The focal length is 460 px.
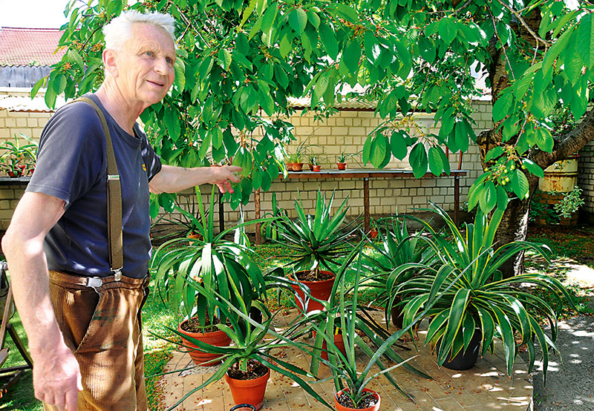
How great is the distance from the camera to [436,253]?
305 centimetres

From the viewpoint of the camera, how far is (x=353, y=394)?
2016 mm

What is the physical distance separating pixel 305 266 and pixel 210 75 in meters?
1.78

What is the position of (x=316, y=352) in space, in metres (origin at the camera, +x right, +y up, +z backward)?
(0.10, -0.74, -2.31)

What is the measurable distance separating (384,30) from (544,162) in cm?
280

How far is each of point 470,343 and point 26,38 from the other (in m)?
23.8

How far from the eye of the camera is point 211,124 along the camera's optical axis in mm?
2318

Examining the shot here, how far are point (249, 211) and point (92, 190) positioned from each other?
652cm

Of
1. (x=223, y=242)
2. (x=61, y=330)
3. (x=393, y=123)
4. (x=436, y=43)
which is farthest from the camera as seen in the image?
(x=223, y=242)

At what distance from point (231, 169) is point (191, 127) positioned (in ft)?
1.49

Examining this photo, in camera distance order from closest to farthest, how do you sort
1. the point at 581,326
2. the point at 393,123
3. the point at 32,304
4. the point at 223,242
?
the point at 32,304
the point at 393,123
the point at 223,242
the point at 581,326

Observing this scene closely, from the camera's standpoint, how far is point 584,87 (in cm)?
163

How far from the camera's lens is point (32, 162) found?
696 cm

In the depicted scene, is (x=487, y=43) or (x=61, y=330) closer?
(x=61, y=330)

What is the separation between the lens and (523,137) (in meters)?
1.85

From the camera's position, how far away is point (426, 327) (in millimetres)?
3361

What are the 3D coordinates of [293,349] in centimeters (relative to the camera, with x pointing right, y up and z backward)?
(-2, -94, -303)

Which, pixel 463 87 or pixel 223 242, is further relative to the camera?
pixel 463 87

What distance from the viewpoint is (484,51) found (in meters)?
3.58

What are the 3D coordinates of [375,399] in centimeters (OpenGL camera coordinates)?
(35, -86, -204)

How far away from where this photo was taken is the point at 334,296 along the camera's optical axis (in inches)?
98.0

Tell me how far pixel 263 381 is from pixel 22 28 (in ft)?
78.9
